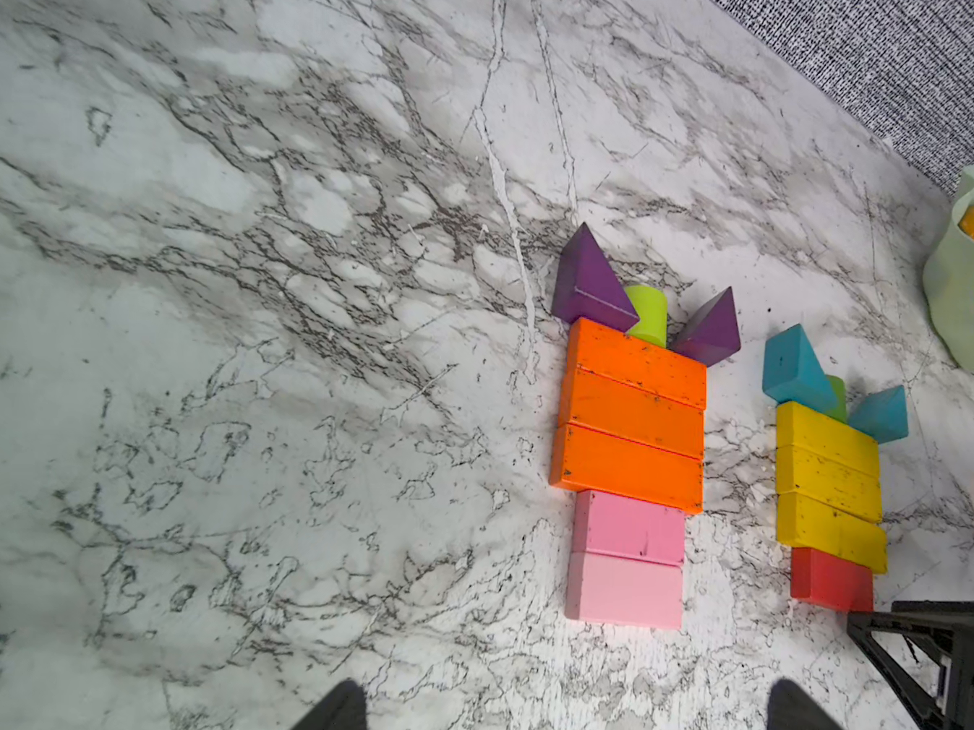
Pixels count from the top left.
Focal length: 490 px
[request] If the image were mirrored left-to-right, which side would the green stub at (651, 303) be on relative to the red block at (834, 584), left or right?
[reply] Right
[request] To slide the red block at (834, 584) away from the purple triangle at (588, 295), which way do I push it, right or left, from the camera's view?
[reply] Right
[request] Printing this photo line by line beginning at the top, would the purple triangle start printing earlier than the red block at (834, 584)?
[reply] Yes
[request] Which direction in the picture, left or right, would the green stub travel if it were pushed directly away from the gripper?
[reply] Right
